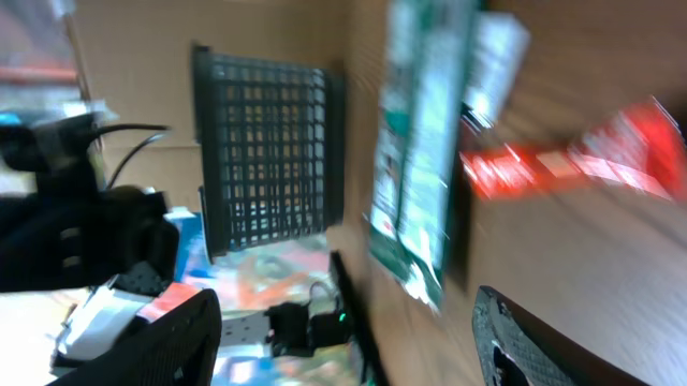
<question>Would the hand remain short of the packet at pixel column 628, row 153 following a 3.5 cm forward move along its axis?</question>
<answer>Yes.</answer>
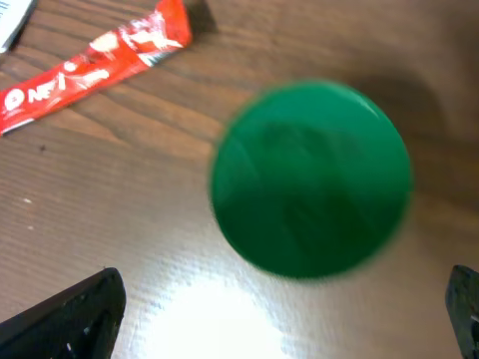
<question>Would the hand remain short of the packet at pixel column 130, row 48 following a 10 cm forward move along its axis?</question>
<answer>Yes.</answer>
